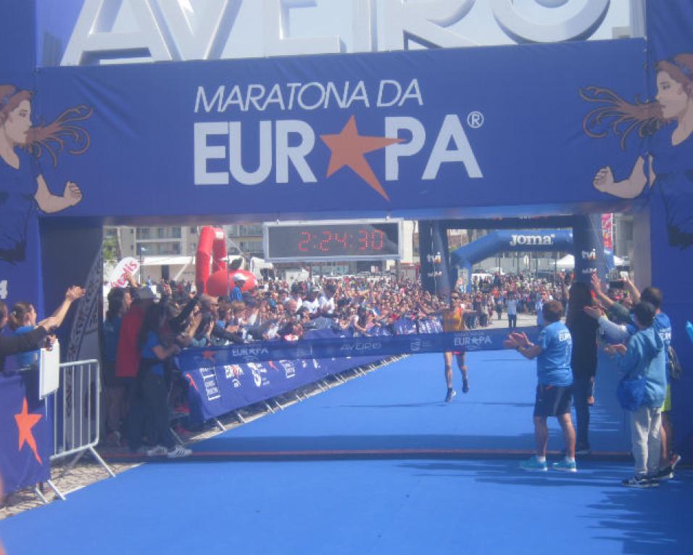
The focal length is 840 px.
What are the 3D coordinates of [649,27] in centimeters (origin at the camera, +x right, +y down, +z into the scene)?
(313, -259, 870)

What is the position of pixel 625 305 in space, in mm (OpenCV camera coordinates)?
(4514, 446, 13617)

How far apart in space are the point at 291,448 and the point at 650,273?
464cm

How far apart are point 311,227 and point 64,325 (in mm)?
11162

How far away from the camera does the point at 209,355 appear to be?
1006 cm

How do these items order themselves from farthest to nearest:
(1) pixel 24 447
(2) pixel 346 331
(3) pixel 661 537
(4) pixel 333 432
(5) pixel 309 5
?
(2) pixel 346 331 → (4) pixel 333 432 → (5) pixel 309 5 → (1) pixel 24 447 → (3) pixel 661 537

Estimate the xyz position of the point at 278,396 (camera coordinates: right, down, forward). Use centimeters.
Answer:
(-120, 211, 1491)

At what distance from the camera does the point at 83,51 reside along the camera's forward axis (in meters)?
9.52

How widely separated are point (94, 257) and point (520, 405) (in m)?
7.05

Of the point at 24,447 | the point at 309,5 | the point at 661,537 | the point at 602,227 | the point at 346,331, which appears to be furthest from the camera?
the point at 602,227

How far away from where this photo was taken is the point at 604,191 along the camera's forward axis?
884 centimetres

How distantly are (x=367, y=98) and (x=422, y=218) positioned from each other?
5.81ft

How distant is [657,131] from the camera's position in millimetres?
8688

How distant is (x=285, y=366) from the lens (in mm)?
14664

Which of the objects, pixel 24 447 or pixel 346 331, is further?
pixel 346 331

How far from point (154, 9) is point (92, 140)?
1.61 metres

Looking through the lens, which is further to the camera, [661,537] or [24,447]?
[24,447]

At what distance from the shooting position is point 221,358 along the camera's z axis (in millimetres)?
10039

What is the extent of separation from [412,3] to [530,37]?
1.32m

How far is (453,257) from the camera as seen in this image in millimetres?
39219

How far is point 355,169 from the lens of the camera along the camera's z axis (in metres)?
9.27

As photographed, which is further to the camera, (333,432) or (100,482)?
(333,432)

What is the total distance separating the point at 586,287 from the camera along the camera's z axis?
9359 millimetres
